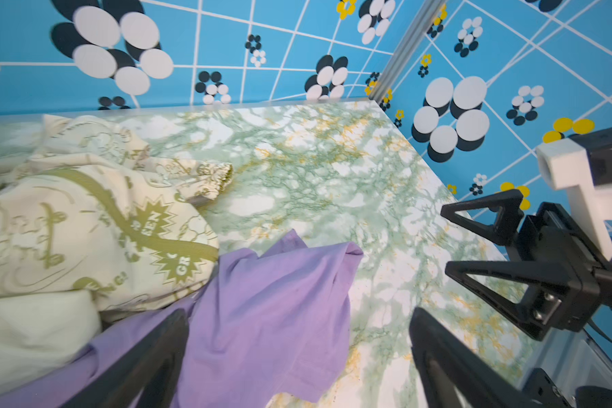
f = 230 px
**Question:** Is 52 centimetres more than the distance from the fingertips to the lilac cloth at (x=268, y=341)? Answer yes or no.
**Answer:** Yes

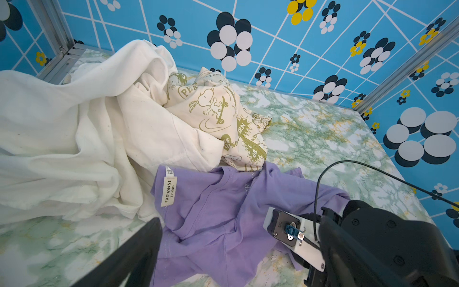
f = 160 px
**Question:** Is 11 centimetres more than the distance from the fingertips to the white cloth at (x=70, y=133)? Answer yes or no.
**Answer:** No

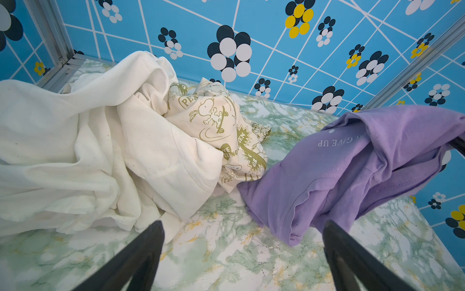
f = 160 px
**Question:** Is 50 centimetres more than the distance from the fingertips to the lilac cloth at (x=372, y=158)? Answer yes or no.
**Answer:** Yes

